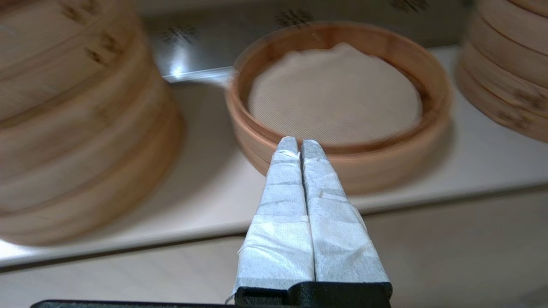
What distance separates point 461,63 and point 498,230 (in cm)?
24.2

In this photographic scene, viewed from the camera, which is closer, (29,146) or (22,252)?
(29,146)

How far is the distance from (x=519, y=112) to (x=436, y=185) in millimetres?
138

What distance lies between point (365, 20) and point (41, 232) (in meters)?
0.637

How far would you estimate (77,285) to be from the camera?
0.363 meters

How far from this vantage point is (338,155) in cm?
26.4

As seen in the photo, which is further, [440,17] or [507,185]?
[440,17]

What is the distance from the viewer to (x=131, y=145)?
0.292 m

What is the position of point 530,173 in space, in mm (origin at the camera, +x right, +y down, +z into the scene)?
(285, 17, 308)

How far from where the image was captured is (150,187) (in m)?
0.337

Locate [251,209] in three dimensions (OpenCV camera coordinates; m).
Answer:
(-0.025, 0.059, 0.317)

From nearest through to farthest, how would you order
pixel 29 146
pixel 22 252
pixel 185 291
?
pixel 29 146, pixel 22 252, pixel 185 291

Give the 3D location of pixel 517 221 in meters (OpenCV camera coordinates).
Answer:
(0.326, 0.085, 0.370)

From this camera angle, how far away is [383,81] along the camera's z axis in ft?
1.171

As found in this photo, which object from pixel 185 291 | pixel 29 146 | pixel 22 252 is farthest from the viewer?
pixel 185 291

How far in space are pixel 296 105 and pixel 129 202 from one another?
22.3 centimetres

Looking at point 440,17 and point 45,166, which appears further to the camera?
point 440,17

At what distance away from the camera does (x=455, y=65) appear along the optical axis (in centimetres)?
41.4

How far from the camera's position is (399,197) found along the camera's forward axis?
0.306 metres

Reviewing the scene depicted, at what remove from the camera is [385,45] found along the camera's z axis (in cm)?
39.6

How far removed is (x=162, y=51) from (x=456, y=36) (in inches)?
22.46

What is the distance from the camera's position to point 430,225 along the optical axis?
1.163ft

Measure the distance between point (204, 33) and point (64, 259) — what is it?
50.1cm
